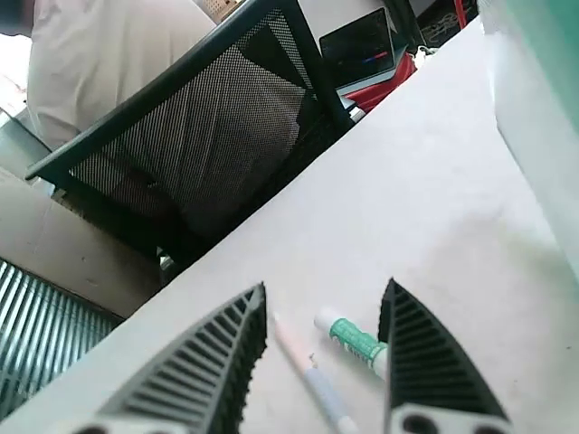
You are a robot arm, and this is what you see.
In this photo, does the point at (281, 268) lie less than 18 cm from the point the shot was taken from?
no

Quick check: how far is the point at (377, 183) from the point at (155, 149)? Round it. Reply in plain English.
The vector from the point at (377, 183) to the point at (155, 149) has a length of 38 cm.

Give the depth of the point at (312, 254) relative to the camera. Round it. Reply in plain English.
From the lens, the point at (312, 254) is about 41 cm away.

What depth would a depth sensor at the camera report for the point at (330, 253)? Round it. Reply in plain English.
In camera coordinates, the point at (330, 253) has a depth of 39 cm.

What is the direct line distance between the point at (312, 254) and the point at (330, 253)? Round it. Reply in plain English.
As the crow flies, the point at (312, 254) to the point at (330, 253) is 2 cm.

